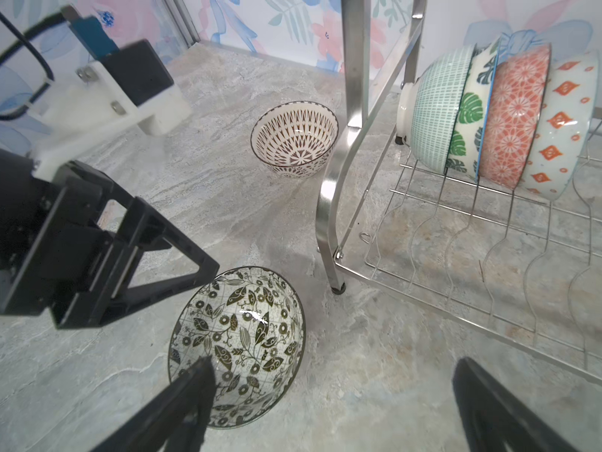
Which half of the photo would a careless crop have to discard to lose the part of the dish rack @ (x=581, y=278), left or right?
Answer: right
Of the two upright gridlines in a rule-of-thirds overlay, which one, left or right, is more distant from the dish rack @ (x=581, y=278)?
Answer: left
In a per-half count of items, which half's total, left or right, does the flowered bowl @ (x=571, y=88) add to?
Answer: right
